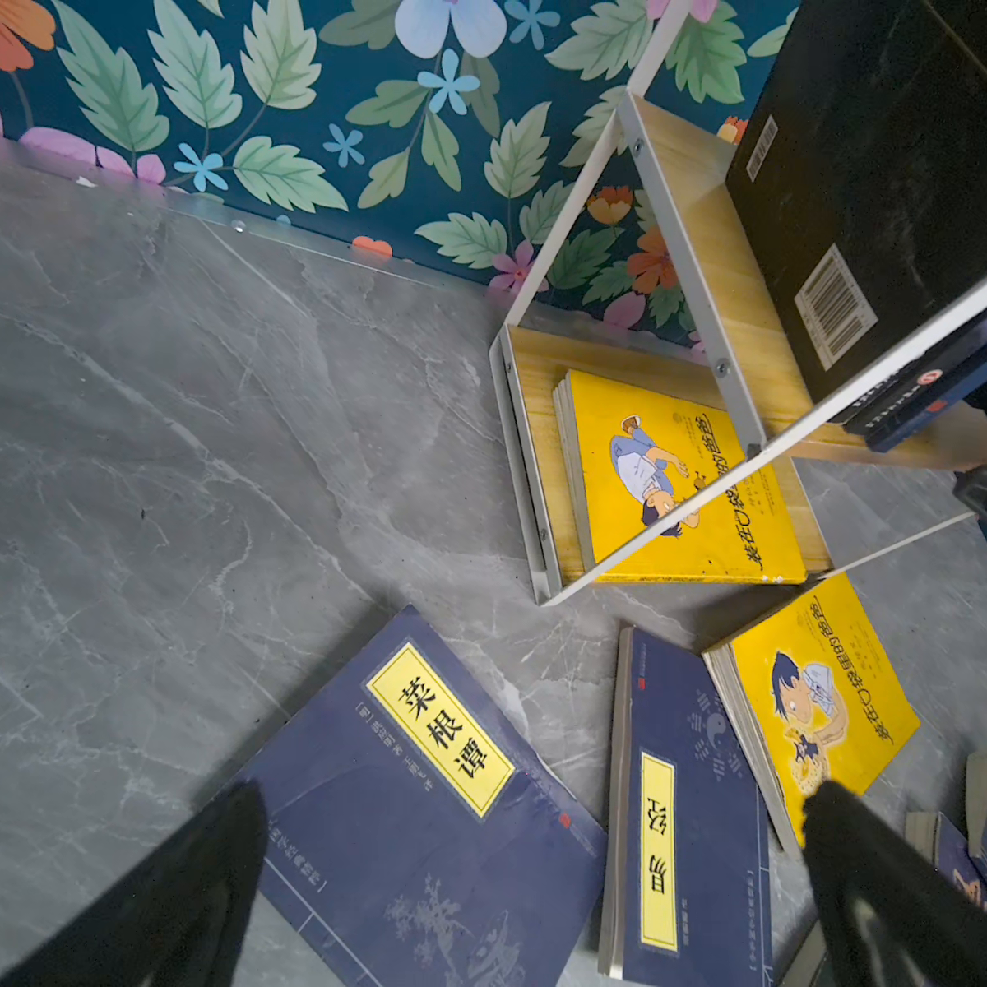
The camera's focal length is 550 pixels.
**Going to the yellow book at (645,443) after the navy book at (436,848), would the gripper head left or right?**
right

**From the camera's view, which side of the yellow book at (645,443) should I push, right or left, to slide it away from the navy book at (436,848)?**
left

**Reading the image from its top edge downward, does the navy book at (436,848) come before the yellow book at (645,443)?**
no

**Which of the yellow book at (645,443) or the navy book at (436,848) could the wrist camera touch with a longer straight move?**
the yellow book

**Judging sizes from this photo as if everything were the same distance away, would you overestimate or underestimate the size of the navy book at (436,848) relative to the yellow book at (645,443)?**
overestimate

